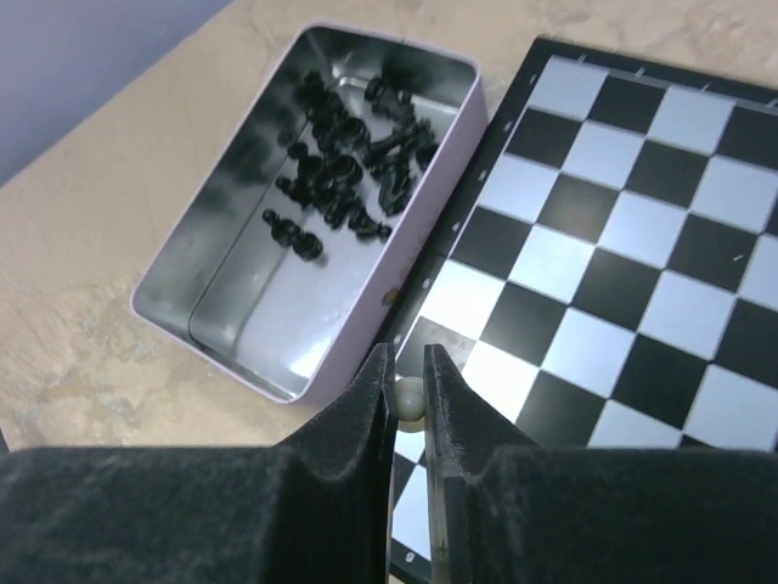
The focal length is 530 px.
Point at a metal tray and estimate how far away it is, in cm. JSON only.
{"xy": [253, 304], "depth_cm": 30.2}
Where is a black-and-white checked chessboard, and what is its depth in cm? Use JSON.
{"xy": [665, 286], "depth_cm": 23.6}
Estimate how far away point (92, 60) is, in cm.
38.9
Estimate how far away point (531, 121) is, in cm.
27.9
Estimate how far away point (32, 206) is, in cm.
37.6
